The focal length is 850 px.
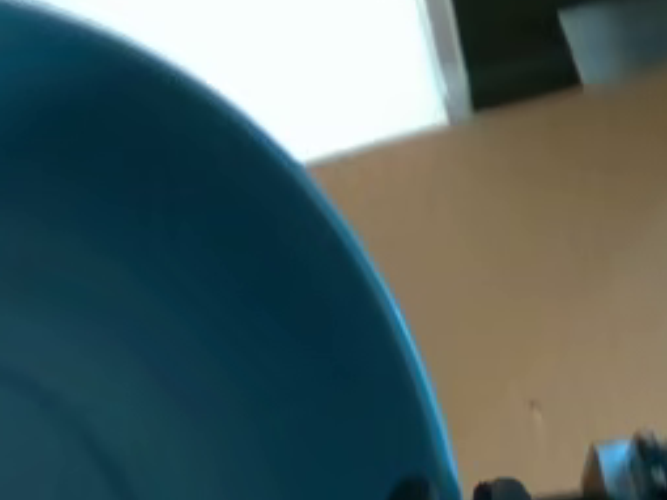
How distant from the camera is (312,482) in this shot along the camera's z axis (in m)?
0.14

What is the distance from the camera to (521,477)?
2.350ft

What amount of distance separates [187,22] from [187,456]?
50.2cm

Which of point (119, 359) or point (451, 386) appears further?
point (451, 386)

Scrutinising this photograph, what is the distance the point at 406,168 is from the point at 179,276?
675 mm

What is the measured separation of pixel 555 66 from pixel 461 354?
0.976ft

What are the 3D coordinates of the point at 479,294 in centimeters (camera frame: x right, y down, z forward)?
(13.3, 4.0, 76.1)

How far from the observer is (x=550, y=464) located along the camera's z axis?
0.71 m

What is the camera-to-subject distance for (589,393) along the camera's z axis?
2.359 ft

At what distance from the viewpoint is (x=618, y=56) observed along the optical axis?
2.569ft

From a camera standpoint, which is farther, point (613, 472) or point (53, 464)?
point (613, 472)

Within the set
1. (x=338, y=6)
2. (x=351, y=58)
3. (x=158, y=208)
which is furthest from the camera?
(x=351, y=58)

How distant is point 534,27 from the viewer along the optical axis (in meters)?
0.79

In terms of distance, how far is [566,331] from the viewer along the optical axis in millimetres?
735

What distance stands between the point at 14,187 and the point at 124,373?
3.5cm

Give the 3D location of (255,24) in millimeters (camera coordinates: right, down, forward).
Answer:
(-55, -163, 627)

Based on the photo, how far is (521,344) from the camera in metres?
0.74

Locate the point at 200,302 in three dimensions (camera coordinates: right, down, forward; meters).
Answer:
(-0.021, 0.008, 0.144)

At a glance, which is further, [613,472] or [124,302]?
[613,472]

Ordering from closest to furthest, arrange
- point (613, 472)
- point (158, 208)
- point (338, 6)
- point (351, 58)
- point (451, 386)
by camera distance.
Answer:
point (158, 208), point (613, 472), point (338, 6), point (351, 58), point (451, 386)

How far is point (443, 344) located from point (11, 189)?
636mm

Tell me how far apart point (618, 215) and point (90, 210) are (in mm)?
675

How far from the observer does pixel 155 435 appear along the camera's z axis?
0.15 meters
